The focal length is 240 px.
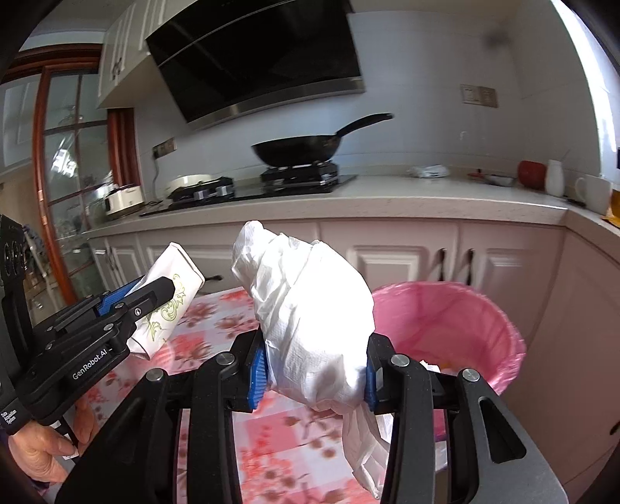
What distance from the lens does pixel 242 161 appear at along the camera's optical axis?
3.594 ft

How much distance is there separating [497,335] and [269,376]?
32.6 cm

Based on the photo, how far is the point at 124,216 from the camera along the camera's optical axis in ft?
3.45

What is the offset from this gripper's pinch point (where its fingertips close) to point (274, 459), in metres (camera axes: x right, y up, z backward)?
(-0.041, -0.185, -0.058)

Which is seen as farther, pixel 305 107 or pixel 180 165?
pixel 180 165

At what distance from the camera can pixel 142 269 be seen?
81.8cm

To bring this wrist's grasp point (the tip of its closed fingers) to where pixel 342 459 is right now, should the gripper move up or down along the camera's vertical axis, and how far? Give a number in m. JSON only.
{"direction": "down", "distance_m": 0.178}

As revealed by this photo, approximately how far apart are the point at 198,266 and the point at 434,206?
0.65 meters

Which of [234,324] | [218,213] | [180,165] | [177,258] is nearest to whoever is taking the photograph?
[177,258]

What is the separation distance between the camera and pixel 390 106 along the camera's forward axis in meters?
0.80

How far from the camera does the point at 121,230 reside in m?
0.74

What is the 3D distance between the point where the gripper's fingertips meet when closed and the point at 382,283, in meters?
0.41

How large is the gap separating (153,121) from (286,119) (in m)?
1.04

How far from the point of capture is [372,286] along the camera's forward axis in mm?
519

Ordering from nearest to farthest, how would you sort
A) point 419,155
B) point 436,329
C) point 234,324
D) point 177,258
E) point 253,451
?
point 177,258 → point 253,451 → point 436,329 → point 234,324 → point 419,155

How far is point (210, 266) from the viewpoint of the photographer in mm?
657

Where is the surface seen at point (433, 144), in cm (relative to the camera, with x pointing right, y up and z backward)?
(49.4, 45.6, -80.6)

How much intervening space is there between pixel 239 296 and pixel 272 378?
0.48 m

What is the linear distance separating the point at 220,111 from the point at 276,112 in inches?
10.78

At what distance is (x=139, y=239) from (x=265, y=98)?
77.7 cm

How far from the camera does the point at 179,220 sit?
0.59 m

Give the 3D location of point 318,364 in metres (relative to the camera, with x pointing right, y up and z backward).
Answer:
(0.002, -0.038, -0.077)

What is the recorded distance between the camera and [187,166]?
121.2 cm

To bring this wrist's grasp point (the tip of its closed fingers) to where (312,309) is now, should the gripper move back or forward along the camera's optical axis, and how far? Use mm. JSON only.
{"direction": "back", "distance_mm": 46}

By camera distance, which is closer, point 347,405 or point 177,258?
point 347,405

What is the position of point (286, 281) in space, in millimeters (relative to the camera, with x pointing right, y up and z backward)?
(-9, -9, -87)

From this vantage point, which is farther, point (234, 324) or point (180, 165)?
point (180, 165)
